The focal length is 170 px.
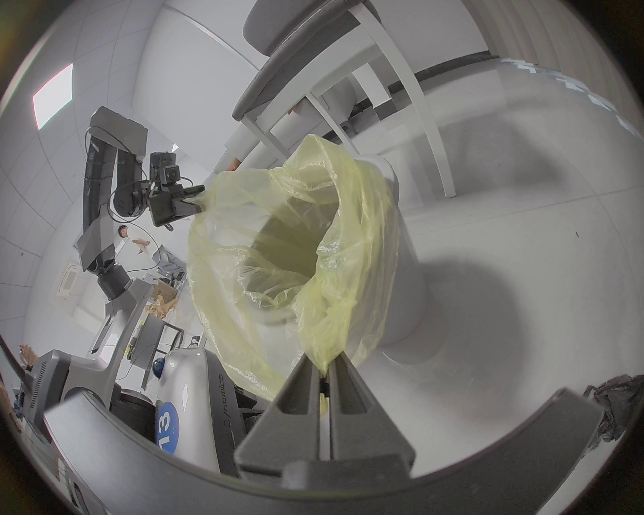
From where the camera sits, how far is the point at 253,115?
0.326m

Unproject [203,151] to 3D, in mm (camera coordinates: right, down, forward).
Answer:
(-1834, -1667, 2077)

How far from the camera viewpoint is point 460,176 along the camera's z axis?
1.117 feet

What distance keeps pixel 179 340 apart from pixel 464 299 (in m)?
1.897

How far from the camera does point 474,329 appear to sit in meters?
0.195

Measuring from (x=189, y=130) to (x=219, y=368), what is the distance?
3171mm

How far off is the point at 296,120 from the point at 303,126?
0.207 ft

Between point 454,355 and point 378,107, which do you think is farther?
point 378,107

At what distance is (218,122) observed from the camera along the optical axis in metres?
1.671

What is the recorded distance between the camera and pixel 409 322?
238 millimetres

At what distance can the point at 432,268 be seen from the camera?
0.969 feet

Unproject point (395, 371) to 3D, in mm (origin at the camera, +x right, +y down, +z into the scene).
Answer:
(122, 185, 240)

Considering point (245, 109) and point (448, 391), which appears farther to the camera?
point (245, 109)

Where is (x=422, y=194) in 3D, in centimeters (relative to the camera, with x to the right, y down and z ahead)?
(26.4, -17.0, 40.1)

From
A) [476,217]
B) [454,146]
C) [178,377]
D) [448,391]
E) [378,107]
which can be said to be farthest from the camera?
[378,107]

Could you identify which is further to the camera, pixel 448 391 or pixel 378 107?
pixel 378 107

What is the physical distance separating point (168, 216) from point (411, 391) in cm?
47.7

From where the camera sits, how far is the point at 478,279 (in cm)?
22.5

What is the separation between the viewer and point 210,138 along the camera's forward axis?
188.1cm

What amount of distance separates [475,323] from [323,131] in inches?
52.17

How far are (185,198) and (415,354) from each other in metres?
0.456

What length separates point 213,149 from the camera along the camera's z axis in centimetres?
202.8

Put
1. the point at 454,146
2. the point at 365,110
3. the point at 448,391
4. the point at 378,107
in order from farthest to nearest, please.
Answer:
the point at 365,110, the point at 378,107, the point at 454,146, the point at 448,391
